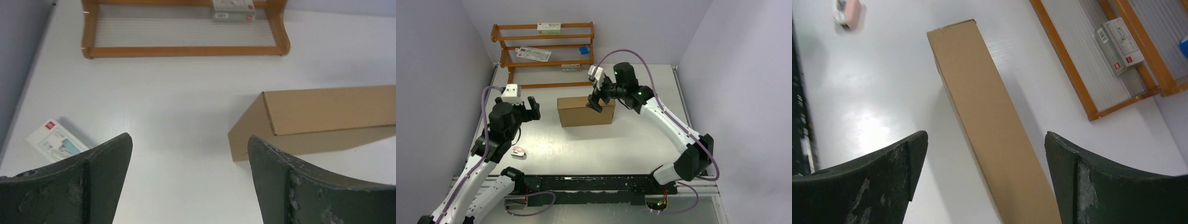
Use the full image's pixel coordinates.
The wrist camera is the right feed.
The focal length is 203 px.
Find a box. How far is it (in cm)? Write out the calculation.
Pixel: (988, 117)
Endpoints: (968, 139), (1019, 117)
Size in the image = √((1019 - 968)² + (139 - 117)²) = 56 px
Actual size ≈ 6.1 cm
Distance from the camera = focal length × actual size / size in the image = 203 × 6.1 / 56 = 22.1 cm
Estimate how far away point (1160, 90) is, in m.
0.311
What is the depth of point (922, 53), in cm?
42.1
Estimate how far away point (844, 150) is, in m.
0.361
